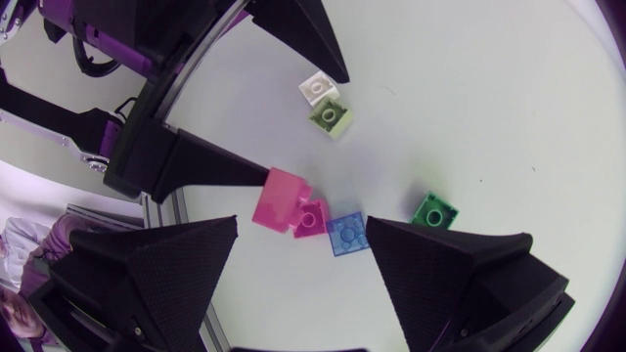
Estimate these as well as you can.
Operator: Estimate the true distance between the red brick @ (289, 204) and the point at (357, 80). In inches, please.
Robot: 7.1in
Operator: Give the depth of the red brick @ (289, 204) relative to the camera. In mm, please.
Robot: 111mm
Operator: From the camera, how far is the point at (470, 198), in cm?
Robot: 15.5cm
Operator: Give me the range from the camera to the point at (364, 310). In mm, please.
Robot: 167mm
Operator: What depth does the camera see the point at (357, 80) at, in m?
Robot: 0.233m
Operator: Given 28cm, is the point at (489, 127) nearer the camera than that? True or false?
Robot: true
